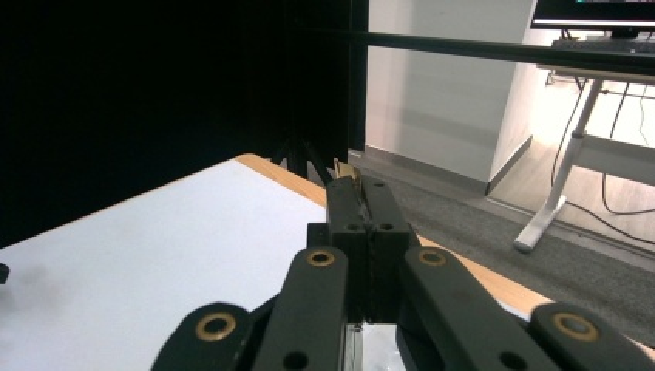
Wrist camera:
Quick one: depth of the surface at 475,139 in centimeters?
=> 158 centimetres
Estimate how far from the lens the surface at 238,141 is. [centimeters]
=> 144 centimetres
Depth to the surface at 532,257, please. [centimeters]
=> 130 centimetres
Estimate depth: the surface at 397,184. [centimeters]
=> 177 centimetres
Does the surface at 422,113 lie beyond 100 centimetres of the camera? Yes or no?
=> yes
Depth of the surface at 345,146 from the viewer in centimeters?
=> 149 centimetres
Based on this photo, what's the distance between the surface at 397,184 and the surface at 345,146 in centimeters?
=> 44 centimetres
